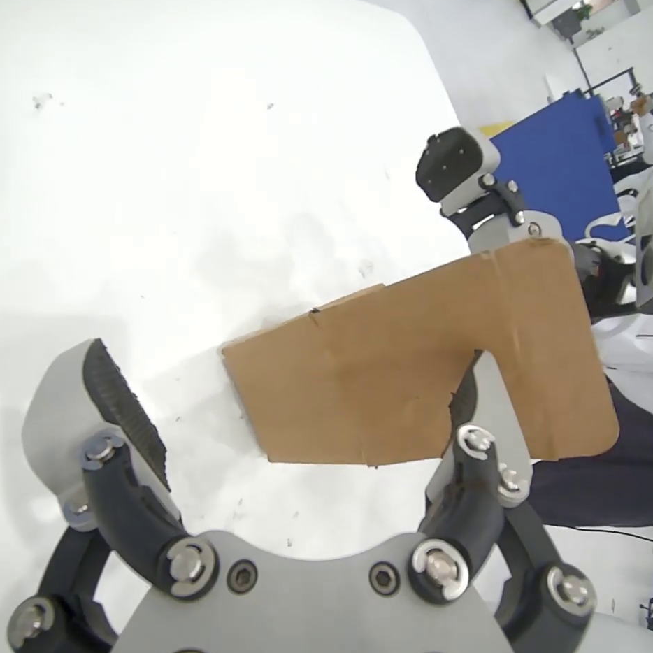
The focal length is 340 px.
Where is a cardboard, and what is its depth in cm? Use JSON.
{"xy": [355, 381], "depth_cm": 15.7}
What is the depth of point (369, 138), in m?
0.376
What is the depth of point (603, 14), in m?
4.295
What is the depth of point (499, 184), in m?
0.214
